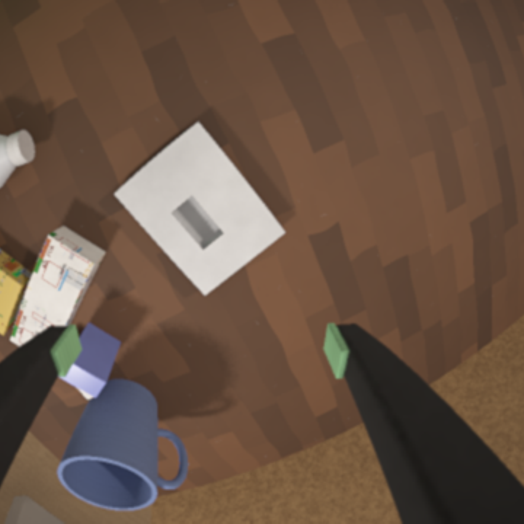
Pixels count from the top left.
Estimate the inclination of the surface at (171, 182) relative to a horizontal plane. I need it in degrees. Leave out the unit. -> 0
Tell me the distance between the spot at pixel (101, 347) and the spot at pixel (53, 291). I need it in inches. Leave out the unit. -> 3.0
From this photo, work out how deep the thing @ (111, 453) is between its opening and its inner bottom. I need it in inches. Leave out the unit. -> 4.6
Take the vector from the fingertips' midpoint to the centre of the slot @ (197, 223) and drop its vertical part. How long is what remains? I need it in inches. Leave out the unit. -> 0.1
